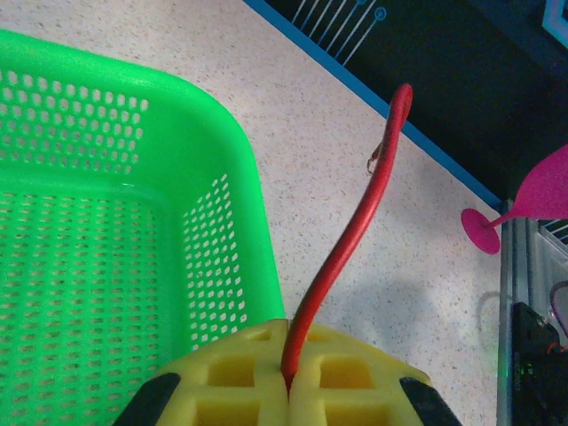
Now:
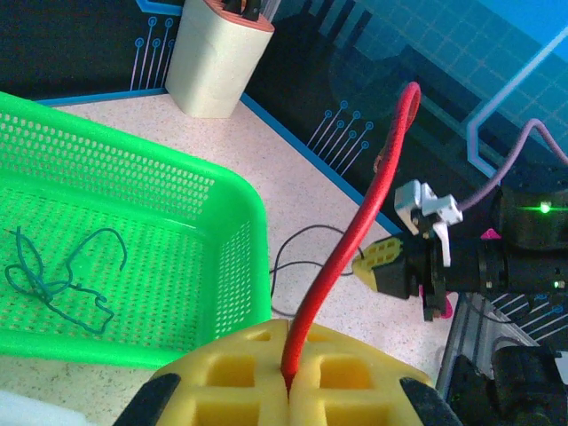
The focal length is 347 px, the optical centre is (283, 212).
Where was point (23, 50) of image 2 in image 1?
out of view
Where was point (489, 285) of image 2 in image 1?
moved
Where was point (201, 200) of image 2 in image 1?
[132, 138]
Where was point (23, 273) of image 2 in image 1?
out of view
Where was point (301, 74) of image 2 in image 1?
out of view
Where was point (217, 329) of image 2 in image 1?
hidden
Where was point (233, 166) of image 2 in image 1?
[187, 64]
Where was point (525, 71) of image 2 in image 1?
out of view
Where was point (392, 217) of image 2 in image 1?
[416, 121]
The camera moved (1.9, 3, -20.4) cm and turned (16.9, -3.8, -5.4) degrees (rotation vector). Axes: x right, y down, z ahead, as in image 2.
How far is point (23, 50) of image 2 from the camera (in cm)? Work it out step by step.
Match in image 1: out of view, so can't triangulate
Depth ≈ 47.4 cm
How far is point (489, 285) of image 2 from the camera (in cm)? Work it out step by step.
Match in image 1: it moved, so can't triangulate
Depth ≈ 33.6 cm
